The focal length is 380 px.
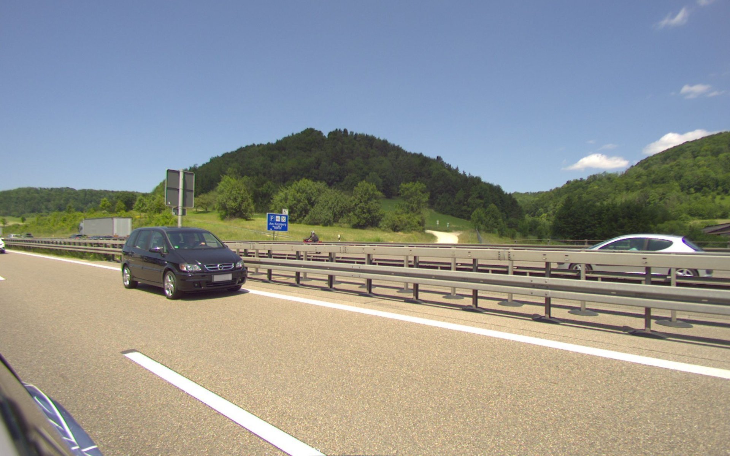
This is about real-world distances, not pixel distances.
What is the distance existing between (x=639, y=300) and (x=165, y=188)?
17.2 m

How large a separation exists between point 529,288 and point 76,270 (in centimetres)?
1782

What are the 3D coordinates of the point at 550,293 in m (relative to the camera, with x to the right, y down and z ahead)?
(2.99, 1.01, 5.93)

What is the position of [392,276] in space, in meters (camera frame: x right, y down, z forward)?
(0.70, 1.03, 8.11)

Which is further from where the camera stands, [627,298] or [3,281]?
[3,281]

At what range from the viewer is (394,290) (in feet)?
33.7

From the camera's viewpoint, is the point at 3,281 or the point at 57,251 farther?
the point at 57,251

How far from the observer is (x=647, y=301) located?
5.21 m

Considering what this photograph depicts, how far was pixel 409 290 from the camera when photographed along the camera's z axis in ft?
32.4

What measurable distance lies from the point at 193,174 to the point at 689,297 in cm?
1788

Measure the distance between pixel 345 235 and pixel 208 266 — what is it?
57.8m

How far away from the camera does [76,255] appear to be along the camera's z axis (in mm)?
25604

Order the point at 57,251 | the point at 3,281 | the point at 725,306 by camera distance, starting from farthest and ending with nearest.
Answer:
the point at 57,251
the point at 3,281
the point at 725,306

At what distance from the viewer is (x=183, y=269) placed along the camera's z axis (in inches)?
344

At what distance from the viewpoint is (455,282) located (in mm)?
7066

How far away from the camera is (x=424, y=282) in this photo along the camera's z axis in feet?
24.6

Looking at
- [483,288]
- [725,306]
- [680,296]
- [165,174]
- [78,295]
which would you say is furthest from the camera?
[165,174]

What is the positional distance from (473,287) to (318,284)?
232 inches

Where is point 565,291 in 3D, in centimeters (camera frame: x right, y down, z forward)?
(317, 97, 584)

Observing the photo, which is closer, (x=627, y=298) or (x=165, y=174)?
(x=627, y=298)

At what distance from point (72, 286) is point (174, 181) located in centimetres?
712

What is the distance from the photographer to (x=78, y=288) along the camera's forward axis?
10.5 metres

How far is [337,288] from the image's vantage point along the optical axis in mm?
10358
